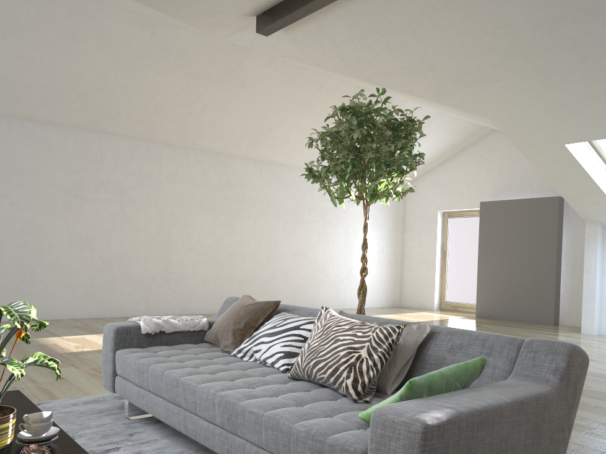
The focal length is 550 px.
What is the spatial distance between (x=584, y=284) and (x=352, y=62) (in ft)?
16.0

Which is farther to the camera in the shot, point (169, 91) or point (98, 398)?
point (169, 91)

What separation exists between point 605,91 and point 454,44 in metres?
1.60

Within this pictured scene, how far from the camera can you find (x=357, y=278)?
1159 centimetres

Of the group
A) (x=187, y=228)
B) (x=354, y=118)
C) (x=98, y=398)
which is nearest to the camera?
(x=354, y=118)

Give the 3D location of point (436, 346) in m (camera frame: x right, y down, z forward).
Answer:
(0.58, 0.52, 2.33)

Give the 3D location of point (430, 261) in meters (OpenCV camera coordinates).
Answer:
(2.78, 0.75, 11.80)

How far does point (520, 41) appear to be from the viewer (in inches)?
208

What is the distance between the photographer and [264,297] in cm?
1017

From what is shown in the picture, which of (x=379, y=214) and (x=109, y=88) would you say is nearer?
(x=109, y=88)

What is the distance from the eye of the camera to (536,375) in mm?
1914

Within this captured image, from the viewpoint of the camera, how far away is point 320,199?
1104 centimetres

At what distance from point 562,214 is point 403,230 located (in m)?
3.88

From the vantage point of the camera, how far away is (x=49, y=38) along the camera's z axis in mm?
6669

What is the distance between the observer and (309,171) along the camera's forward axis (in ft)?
11.6

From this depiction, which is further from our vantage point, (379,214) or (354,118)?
(379,214)

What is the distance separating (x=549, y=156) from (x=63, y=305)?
275 inches

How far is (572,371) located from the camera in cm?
189

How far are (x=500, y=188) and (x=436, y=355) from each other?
29.4ft

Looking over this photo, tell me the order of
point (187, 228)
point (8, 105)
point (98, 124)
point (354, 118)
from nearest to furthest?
point (354, 118) < point (8, 105) < point (98, 124) < point (187, 228)

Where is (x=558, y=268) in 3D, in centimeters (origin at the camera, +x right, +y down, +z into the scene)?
(443, 71, 922)

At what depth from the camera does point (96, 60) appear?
7117 mm

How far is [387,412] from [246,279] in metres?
8.56
